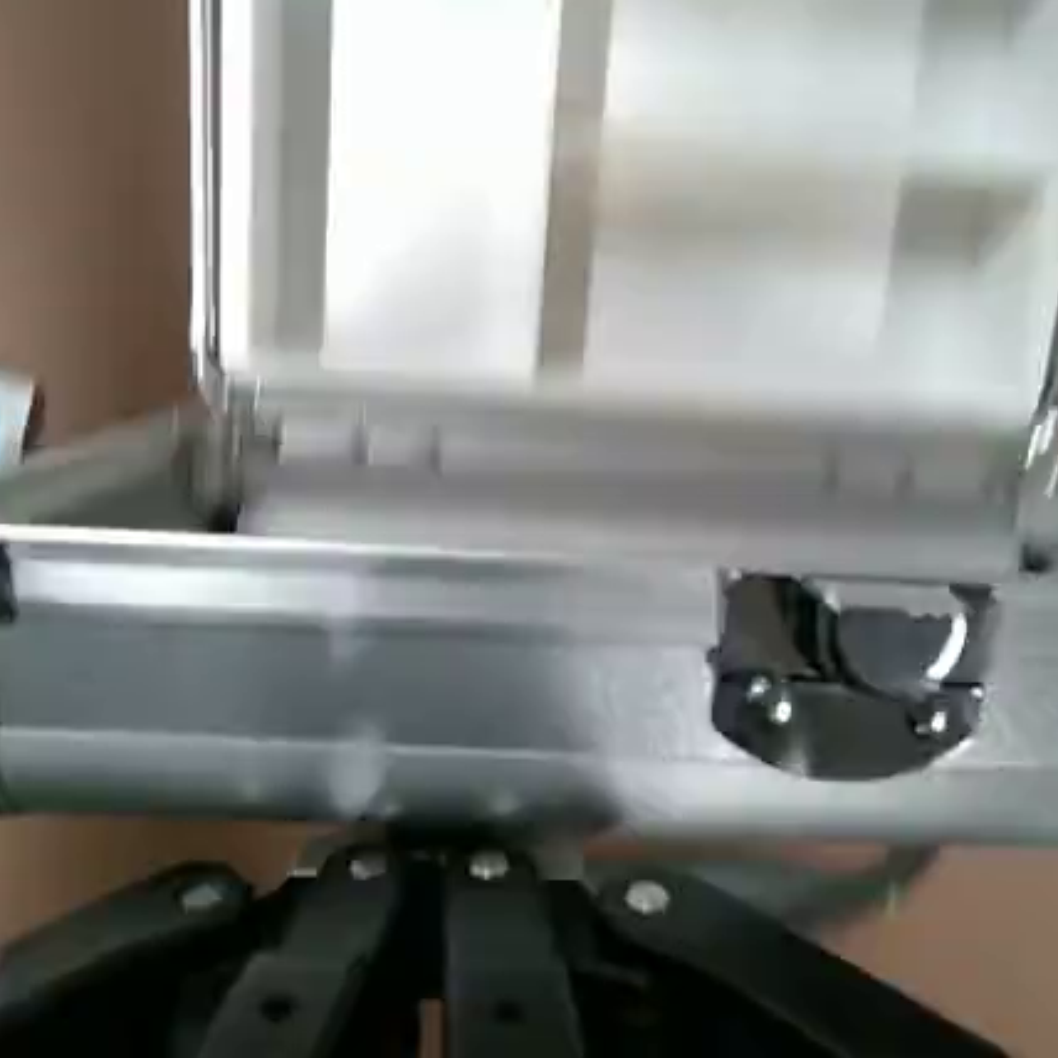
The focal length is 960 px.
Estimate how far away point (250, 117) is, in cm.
25.6
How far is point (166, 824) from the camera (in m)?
0.43
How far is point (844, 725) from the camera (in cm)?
10.2
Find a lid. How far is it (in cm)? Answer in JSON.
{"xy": [661, 144], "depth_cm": 27.1}
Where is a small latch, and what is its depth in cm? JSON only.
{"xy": [846, 681], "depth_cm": 10.1}
